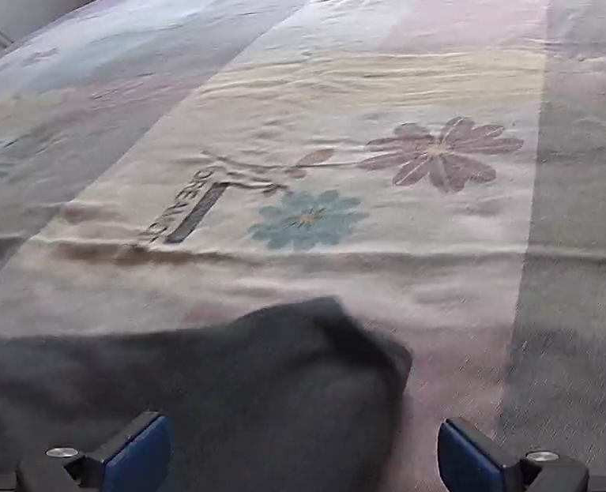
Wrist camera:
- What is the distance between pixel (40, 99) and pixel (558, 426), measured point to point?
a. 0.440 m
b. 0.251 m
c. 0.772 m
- c
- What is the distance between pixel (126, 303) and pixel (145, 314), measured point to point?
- 0.020 m
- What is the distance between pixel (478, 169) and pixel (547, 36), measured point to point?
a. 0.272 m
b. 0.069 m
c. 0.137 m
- a
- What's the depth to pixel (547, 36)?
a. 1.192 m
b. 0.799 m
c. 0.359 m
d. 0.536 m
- d
